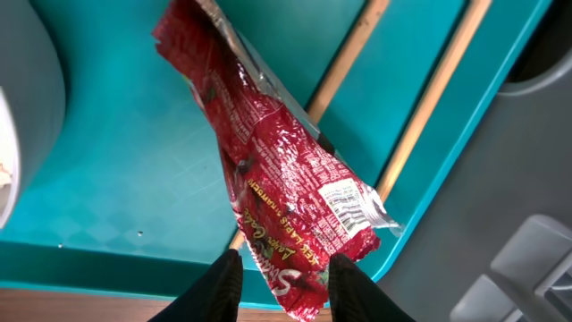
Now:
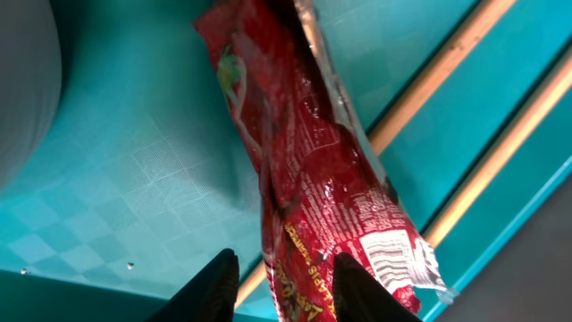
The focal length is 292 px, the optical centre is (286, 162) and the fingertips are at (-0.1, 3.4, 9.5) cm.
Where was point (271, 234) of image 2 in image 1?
[234, 187]
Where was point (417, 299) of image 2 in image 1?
[377, 237]
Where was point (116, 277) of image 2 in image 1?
[131, 245]
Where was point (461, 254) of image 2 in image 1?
[411, 194]
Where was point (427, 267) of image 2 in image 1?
[377, 208]
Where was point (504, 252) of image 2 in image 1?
[447, 188]
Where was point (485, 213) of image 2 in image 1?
[424, 156]
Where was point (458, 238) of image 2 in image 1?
[407, 180]
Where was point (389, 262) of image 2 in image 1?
[347, 208]
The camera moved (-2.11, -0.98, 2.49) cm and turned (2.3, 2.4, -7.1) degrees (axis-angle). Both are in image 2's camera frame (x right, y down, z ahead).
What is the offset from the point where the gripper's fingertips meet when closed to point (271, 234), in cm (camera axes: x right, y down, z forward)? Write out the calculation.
Match in image 1: (234, 187)
Lens distortion: small
Corrected for the turn = (234, 187) rotated by (-2.3, -2.4, 7.1) degrees = (218, 192)
Shift in x = 218 - 271 = -53 px
Pixels from centre = 218 - 286 = -68 px
Depth = (focal length · move right - pixels from centre · move ahead) / shift = (292 · (-2.11) - (-68) · 2.49) / (-53) = (-616.12 - (-169.32)) / (-53) = -446.8 / (-53) = 8.4 cm
Right of the camera = (x - centre x) · depth / focal length = (271 - 286) · 8.4 / 292 = -0.4 cm
Down from the camera = (y - centre y) · depth / focal length = (234 - 162) · 8.4 / 292 = 2.1 cm
From the fingertips = (right, down, depth) - fingertips = (-0.4, 2.1, 8.4) - (-0.1, 3.4, 9.5) = (-0.3, -1.3, -1.1) cm
Between the fingers? maybe
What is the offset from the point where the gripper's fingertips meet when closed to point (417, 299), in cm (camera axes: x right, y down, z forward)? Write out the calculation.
Match in image 1: (377, 237)
Lens distortion: small
Corrected for the turn = (377, 237) rotated by (-2.3, -2.4, 7.1) degrees = (354, 259)
Shift in x = 354 - 417 = -63 px
Pixels from centre = 354 - 286 = 68 px
Depth = (focal length · move right - pixels from centre · move ahead) / shift = (292 · (-2.11) - 68 · 2.49) / (-63) = (-616.12 - 169.32) / (-63) = -785.44 / (-63) = 12.5 cm
Right of the camera = (x - centre x) · depth / focal length = (417 - 286) · 12.5 / 292 = 5.6 cm
Down from the camera = (y - centre y) · depth / focal length = (299 - 162) · 12.5 / 292 = 5.9 cm
From the fingertips = (right, down, depth) - fingertips = (5.6, 5.9, 12.5) - (-0.1, 3.4, 9.5) = (5.7, 2.5, 3.0) cm
Between the fingers? no
